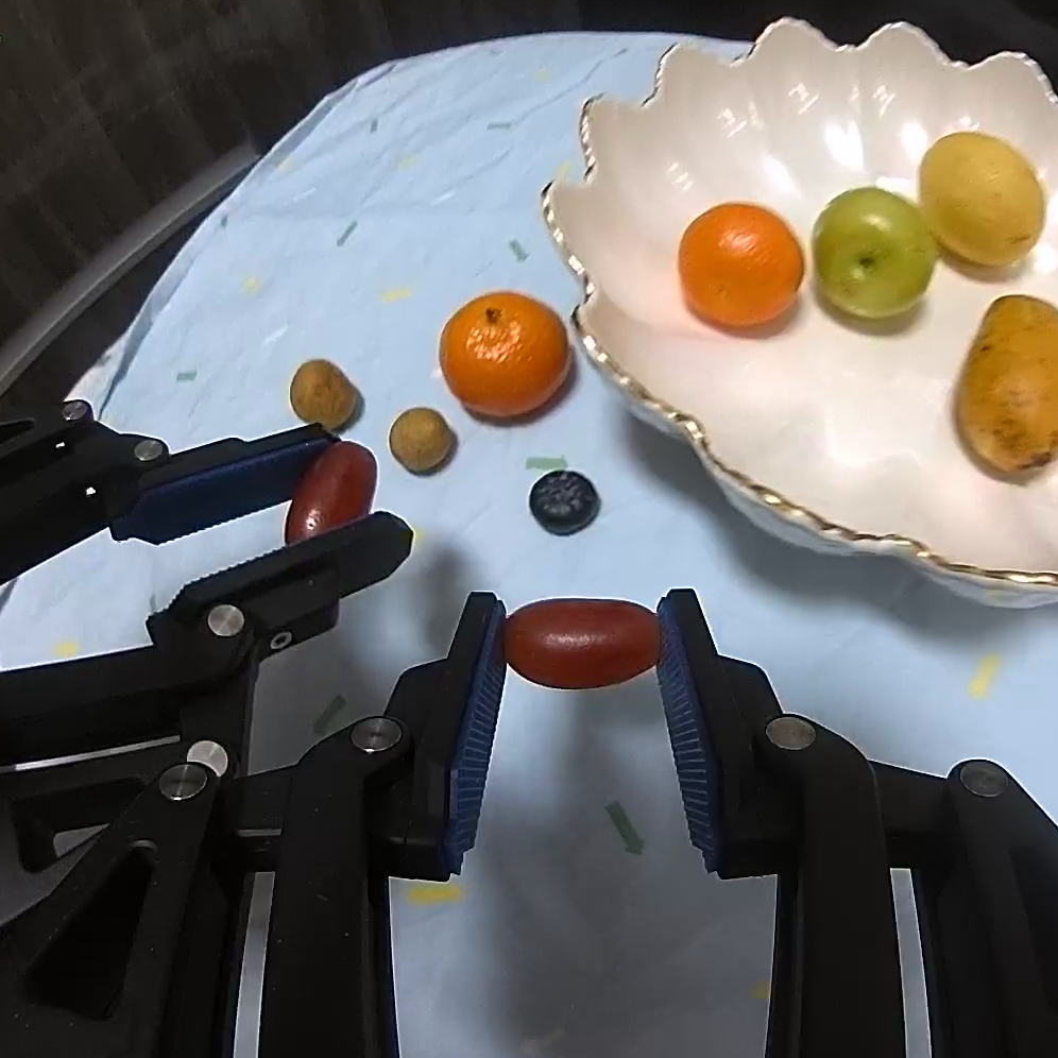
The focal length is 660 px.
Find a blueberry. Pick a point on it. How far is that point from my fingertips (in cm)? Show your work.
Where the fingertips would meet: pixel (585, 619), depth ≈ 12.9 cm
Blueberry: pixel (560, 500), depth ≈ 20.6 cm
Ahead = object depth − fingertip depth = 20.6 − 12.9 = 7.7 cm
Right of the fingertips ≈ -0.7 cm
Down from the fingertips ≈ -1.7 cm
Total distance = √(ahead² + right² + down²) = √(7.7² + (-0.7)² + (-1.7)²) = 7.9 cm
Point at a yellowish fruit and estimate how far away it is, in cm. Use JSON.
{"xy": [979, 188], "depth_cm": 20.3}
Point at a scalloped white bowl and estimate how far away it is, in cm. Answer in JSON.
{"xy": [825, 432], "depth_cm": 20.7}
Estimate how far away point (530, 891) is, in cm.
14.8
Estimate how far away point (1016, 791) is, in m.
0.059
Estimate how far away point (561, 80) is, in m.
0.378
